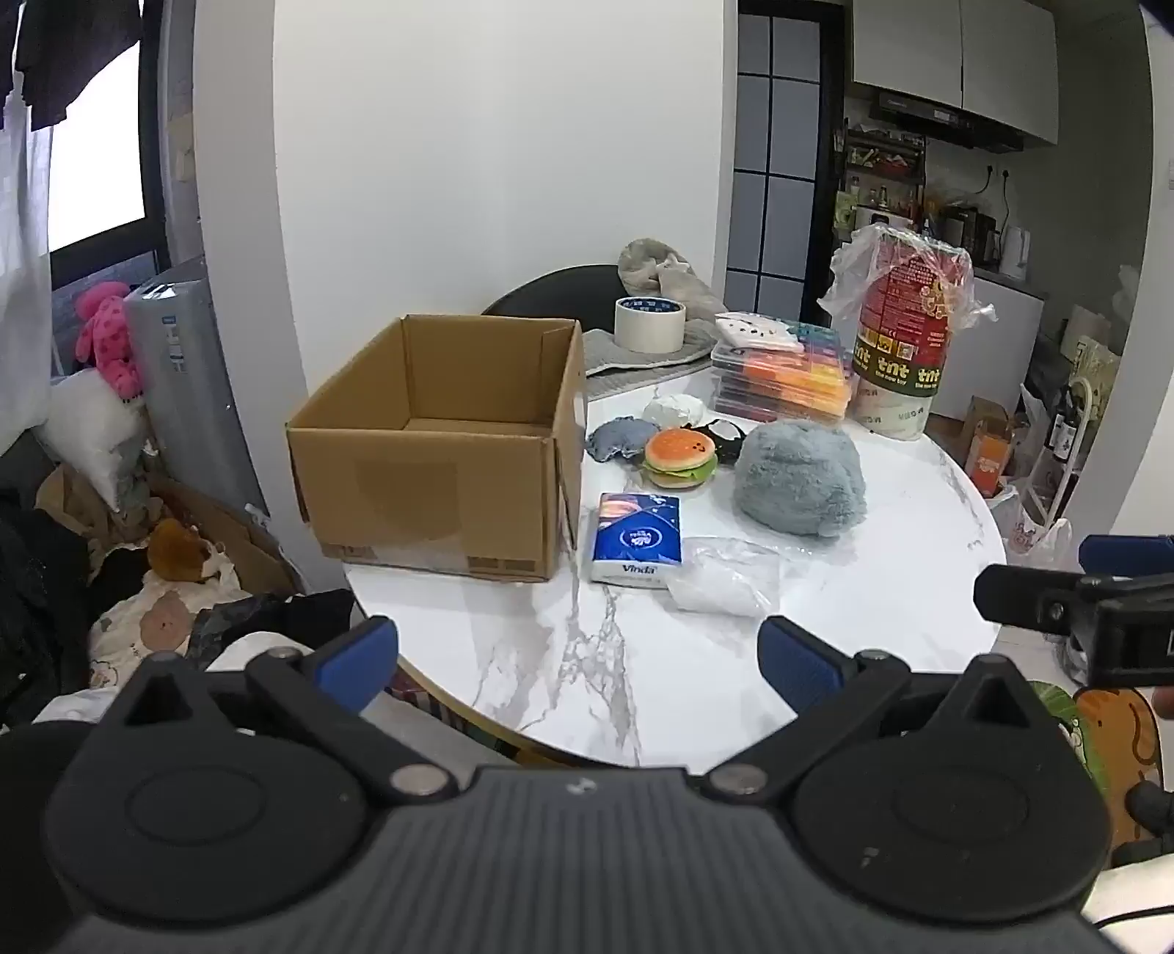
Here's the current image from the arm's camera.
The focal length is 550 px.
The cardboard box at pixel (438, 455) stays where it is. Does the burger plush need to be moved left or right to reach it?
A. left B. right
A

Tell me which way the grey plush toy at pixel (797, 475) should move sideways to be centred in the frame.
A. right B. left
B

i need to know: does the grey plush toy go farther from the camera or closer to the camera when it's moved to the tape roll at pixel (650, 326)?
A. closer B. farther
B

